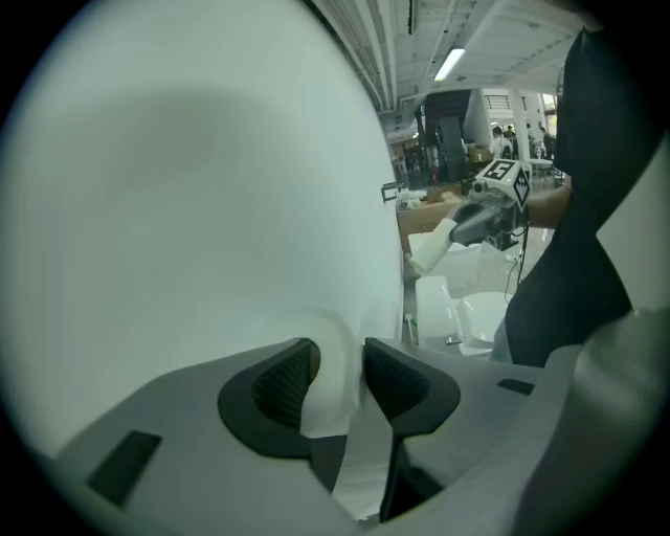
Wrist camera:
(1) Which is the far one, the surface at x=352, y=215 or the surface at x=190, y=246?
[1] the surface at x=190, y=246
[2] the surface at x=352, y=215
Solution: [2]
(2) Please tell me the depth of the surface at x=371, y=160 as seen from the camera.
[1] 806 mm
[2] 1355 mm
Solution: [1]
(3) From the surface at x=401, y=135, how far is the surface at x=190, y=246?
[1] 3763 mm
[2] 5952 mm
Solution: [2]
